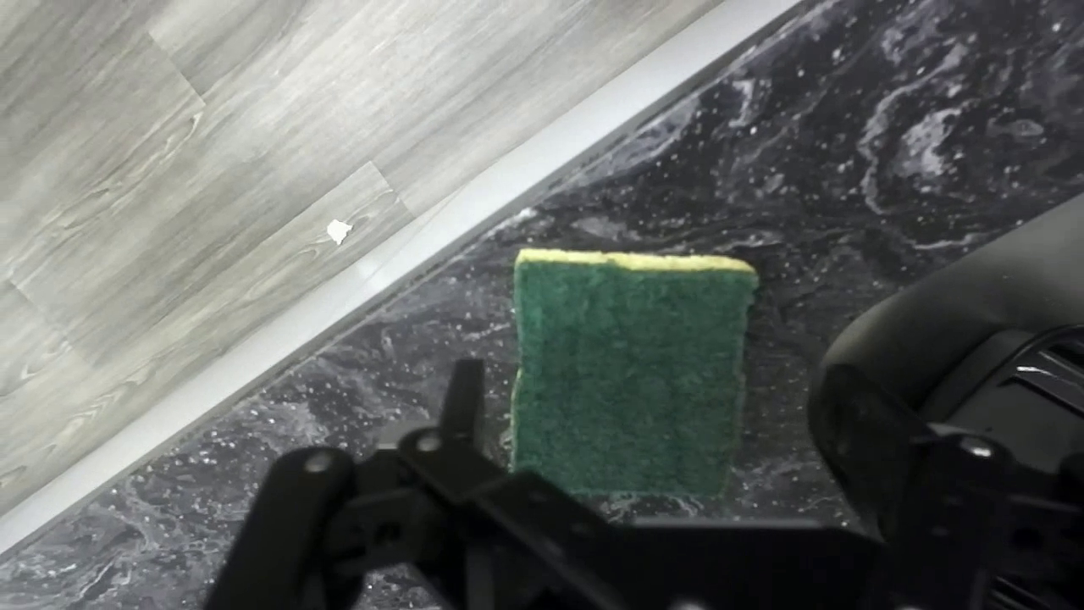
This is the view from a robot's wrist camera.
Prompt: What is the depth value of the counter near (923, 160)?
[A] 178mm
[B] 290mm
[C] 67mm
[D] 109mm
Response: A

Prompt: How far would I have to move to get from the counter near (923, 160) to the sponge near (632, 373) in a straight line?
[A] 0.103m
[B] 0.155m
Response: A

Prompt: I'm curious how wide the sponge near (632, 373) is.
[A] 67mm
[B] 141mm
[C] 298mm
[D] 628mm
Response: A

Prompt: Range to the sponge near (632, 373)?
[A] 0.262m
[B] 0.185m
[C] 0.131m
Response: B

